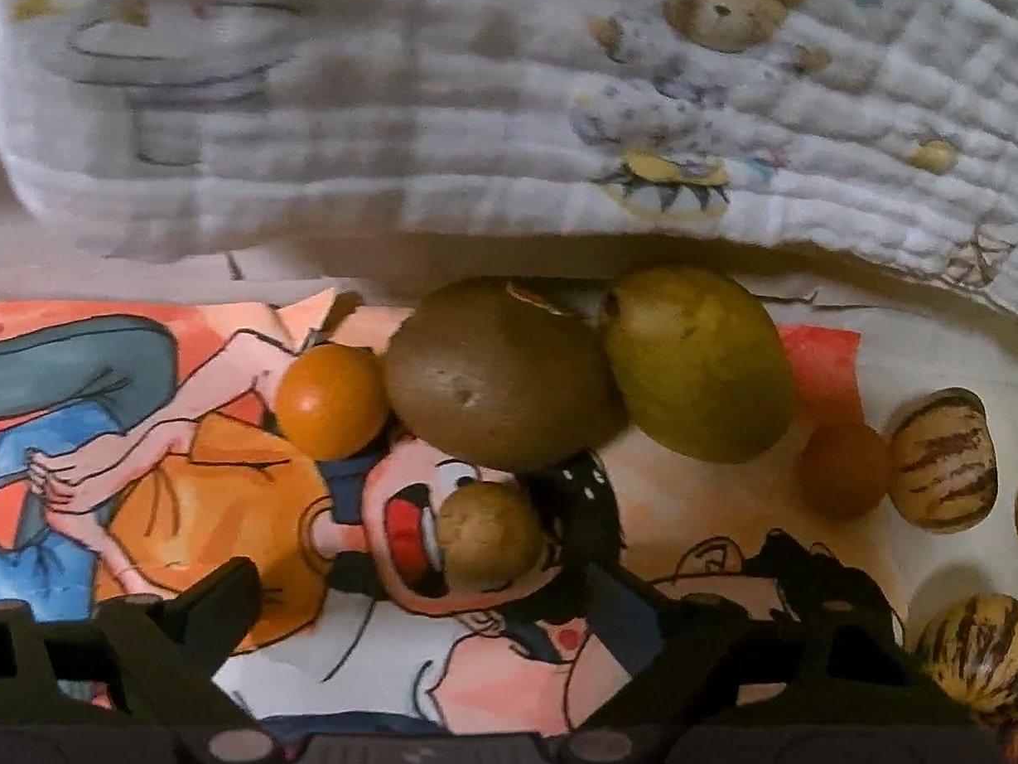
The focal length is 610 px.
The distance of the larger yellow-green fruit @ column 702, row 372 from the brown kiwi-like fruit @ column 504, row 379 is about 5.4cm.
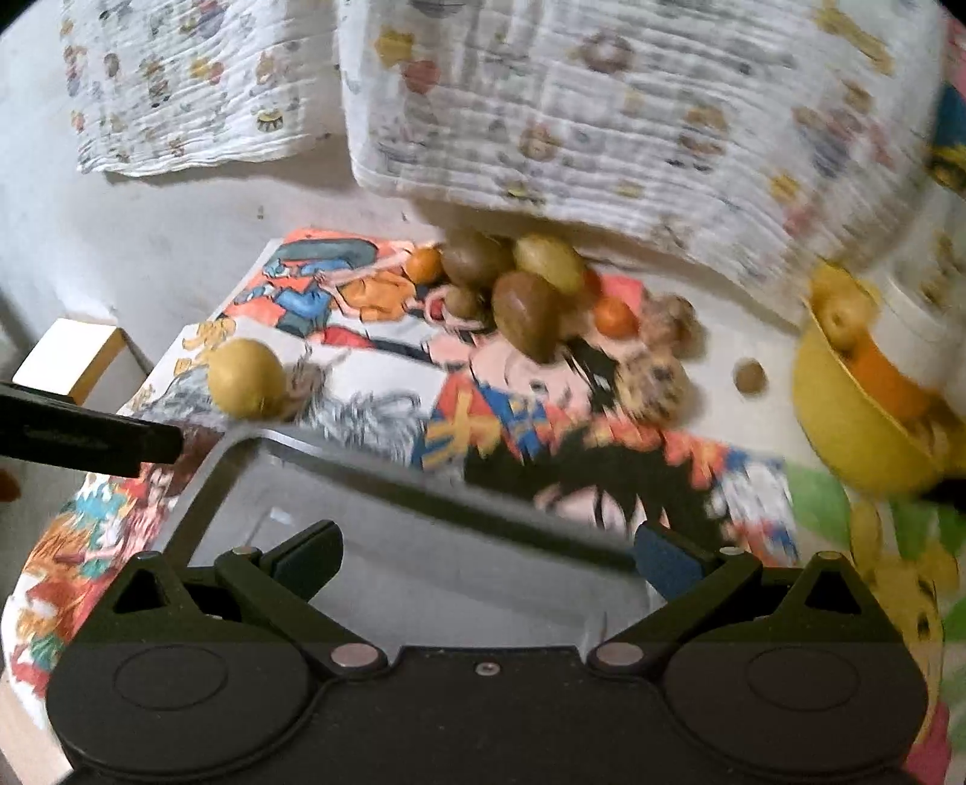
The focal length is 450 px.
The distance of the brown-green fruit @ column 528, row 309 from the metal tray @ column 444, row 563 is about 18.7cm.
